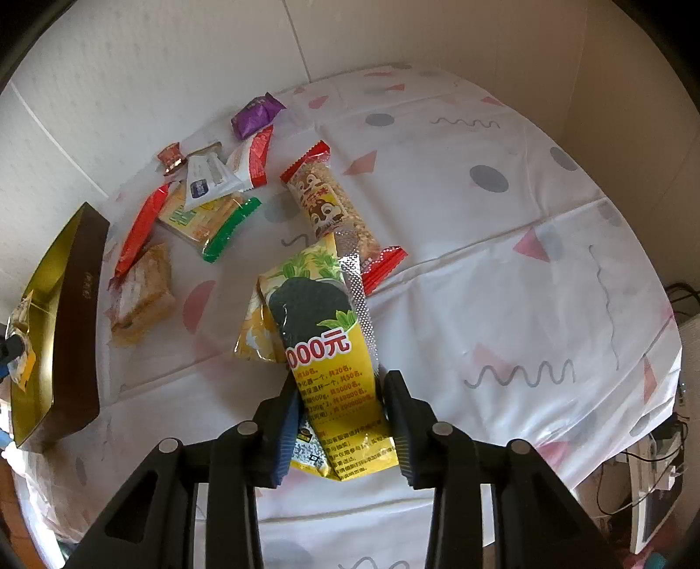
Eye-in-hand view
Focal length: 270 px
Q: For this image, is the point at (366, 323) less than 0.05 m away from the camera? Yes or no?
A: no
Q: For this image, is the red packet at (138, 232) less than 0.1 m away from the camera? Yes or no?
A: no
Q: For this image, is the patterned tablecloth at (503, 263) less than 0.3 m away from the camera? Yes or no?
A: yes
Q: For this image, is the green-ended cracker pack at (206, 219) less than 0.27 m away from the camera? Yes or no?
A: yes
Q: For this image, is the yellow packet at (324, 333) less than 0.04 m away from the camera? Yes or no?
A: no
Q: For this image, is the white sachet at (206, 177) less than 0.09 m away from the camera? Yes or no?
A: no
